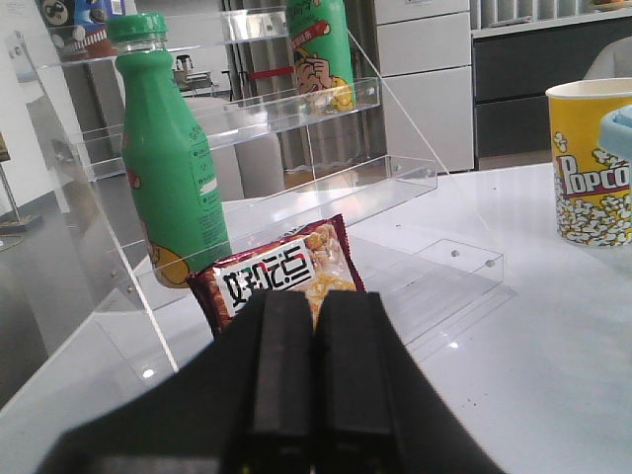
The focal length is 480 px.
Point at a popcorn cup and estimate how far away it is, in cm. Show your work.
Pixel: (593, 206)
Edges: (589, 81), (589, 244)
Span in pixels = 244 − 81 = 163 px
True span ≈ 19.5 cm
Depth = focal length × true span ÷ span in pixels = 480 × 19.5 ÷ 163 = 57.4 cm
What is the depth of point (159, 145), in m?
0.35
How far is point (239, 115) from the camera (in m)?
0.46
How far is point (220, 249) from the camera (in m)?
0.39
